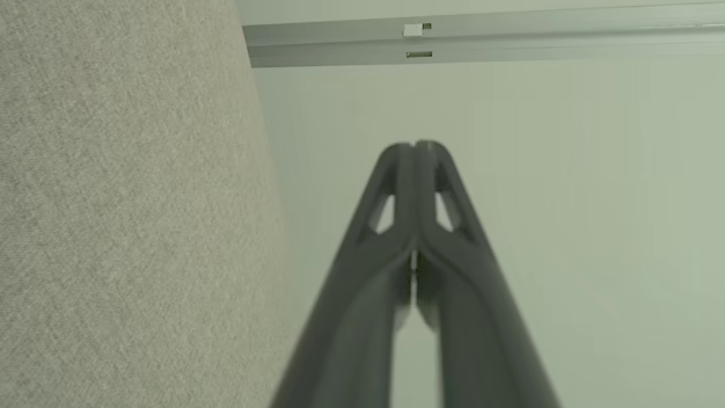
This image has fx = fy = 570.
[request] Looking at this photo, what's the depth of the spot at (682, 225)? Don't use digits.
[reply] eighty-six centimetres
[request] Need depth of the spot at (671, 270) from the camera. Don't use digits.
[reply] ninety-two centimetres
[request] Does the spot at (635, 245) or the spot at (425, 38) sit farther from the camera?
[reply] the spot at (635, 245)
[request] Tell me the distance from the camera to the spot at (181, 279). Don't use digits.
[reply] thirty-one centimetres
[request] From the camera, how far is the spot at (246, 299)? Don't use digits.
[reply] forty-one centimetres
